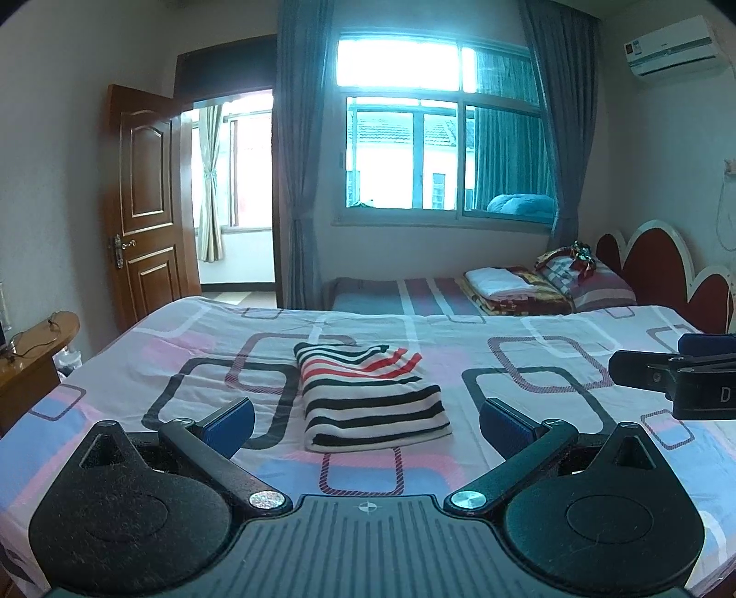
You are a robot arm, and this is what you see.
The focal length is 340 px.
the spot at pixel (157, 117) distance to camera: 164.2 cm
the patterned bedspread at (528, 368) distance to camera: 67.8 cm
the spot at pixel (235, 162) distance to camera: 342.4 cm
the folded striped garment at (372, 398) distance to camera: 51.7 cm
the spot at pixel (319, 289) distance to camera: 227.5 cm
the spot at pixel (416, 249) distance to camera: 231.6 cm
